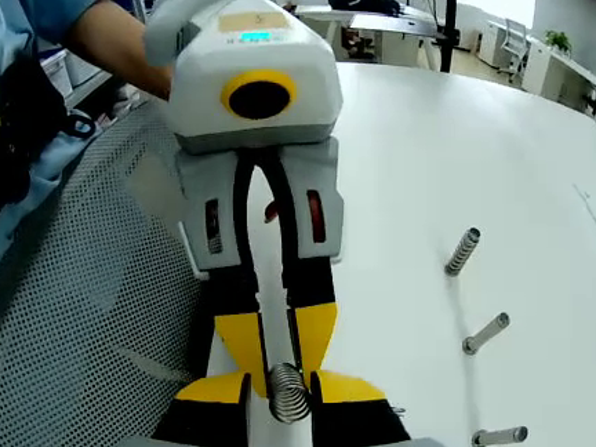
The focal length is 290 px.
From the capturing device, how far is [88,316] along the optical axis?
16.5 cm

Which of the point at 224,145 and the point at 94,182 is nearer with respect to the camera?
the point at 224,145

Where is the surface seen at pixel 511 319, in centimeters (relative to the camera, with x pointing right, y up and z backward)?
(21.0, -9.0, -21.7)

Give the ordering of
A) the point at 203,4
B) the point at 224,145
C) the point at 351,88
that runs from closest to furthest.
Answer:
the point at 203,4, the point at 224,145, the point at 351,88

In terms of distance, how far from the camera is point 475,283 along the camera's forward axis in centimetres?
24.7

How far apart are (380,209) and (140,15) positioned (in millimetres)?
2082

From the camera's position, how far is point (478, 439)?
0.484ft

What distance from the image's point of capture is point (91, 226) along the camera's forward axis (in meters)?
0.188

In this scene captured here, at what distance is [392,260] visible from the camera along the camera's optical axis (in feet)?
0.891

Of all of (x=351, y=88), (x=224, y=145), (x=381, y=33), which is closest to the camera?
(x=224, y=145)

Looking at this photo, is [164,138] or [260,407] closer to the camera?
[260,407]

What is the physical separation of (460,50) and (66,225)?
17.332ft

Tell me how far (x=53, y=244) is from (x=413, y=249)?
31.8cm

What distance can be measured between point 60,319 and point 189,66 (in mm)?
185

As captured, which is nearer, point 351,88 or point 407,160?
point 407,160

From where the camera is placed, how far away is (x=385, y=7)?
5.249 ft

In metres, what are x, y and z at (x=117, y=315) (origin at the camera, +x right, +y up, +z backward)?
(-0.139, -0.070, -0.187)

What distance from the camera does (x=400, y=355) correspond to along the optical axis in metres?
0.209

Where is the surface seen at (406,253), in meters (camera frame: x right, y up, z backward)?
(0.108, -0.029, -0.276)

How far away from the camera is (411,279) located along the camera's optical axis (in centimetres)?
25.6

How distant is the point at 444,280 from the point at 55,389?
1.100 ft

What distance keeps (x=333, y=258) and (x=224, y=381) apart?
2.97 inches

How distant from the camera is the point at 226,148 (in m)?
0.135
